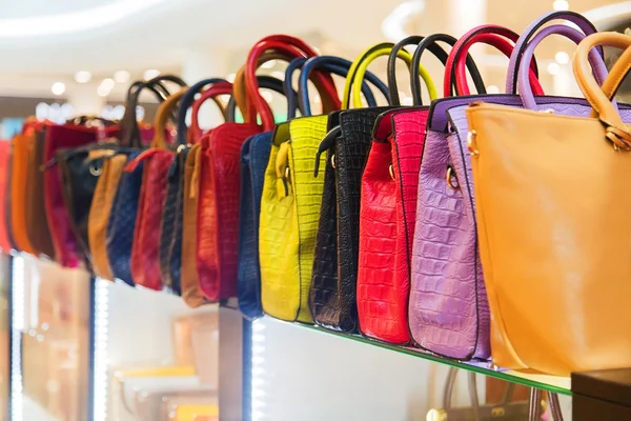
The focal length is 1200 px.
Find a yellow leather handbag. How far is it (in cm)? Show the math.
Location: (297, 206)
Edge pixels: (267, 312), (370, 48)
Span in the image = sqrt((370 - 267)^2 + (312 - 48)^2) = 283 px
True span ≈ 36.7 cm
Distance = focal length * true span / span in the image = 1200 * 36.7 / 283 = 155.6 cm
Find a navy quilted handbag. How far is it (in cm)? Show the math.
Location: (124, 222)
Edge pixels: (118, 278), (134, 152)
Span in the image = sqrt((134 - 118)^2 + (278 - 152)^2) = 127 px
True span ≈ 21.8 cm
Distance = focal length * true span / span in the image = 1200 * 21.8 / 127 = 206.0 cm
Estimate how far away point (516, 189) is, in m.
1.187
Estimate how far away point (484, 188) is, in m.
1.187
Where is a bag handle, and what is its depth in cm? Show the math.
Location: (485, 38)
Edge pixels: (445, 68), (518, 37)
Span in the image = sqrt((518 - 445)^2 + (68 - 37)^2) = 79 px
True span ≈ 9.6 cm
Distance = focal length * true span / span in the image = 1200 * 9.6 / 79 = 145.8 cm
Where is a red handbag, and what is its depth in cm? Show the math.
Location: (230, 178)
Edge pixels: (203, 292), (275, 35)
Span in the image = sqrt((275 - 203)^2 + (292 - 35)^2) = 267 px
True span ≈ 39.0 cm
Distance = focal length * true span / span in the image = 1200 * 39.0 / 267 = 175.3 cm
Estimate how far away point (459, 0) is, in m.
2.298
